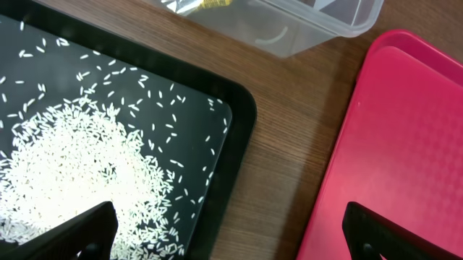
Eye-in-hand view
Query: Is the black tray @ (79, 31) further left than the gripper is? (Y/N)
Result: Y
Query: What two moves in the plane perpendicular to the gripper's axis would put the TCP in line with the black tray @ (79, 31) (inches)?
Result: left: 4.4 and up: 2.5
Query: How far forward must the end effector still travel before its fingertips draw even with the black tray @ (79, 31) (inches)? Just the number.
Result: 4.6
